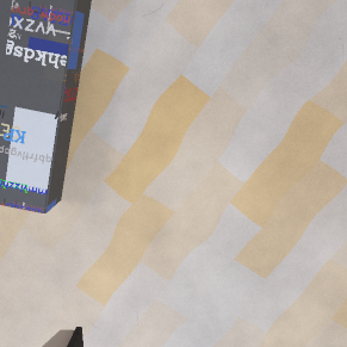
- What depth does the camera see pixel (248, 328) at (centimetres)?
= 28.5
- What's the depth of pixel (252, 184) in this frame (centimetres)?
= 26.2
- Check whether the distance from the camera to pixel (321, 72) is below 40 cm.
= yes
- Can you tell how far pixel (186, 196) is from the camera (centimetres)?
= 26.7
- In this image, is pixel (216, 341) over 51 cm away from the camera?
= no
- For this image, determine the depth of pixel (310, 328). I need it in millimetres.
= 281
